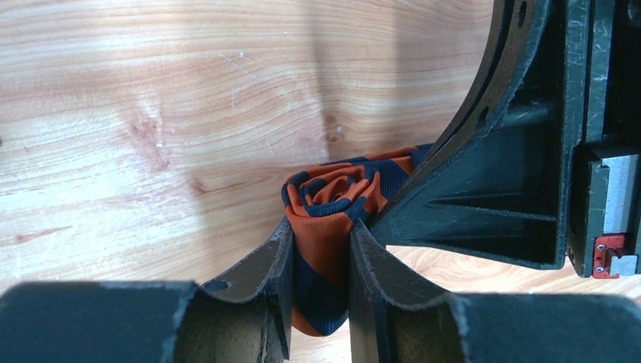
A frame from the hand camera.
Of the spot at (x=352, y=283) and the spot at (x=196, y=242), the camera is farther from the spot at (x=196, y=242).
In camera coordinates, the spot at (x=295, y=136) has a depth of 0.18 m.
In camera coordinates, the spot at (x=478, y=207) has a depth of 0.13 m.
